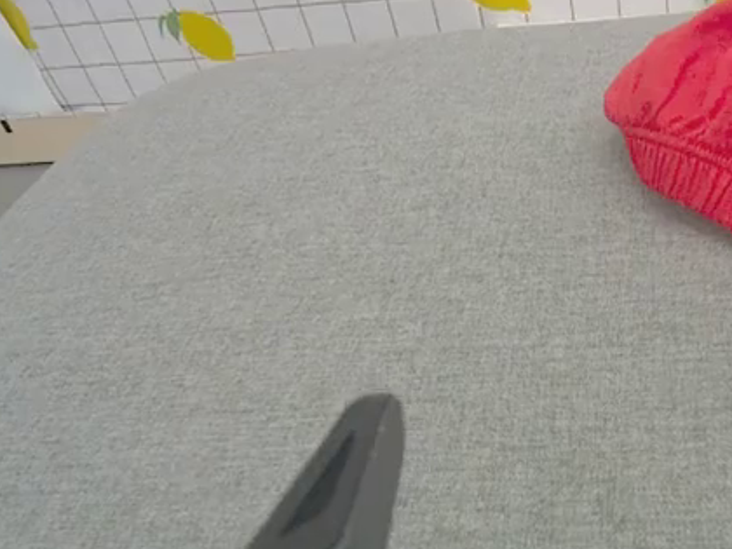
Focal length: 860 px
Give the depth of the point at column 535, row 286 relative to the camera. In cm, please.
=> 25.8 centimeters
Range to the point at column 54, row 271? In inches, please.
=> 14.0 inches
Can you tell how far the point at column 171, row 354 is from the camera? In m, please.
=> 0.289 meters
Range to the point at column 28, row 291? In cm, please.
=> 34.9 centimeters
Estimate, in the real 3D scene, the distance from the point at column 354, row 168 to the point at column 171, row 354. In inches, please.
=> 4.0 inches
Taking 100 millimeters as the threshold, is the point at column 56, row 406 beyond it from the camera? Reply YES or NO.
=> YES
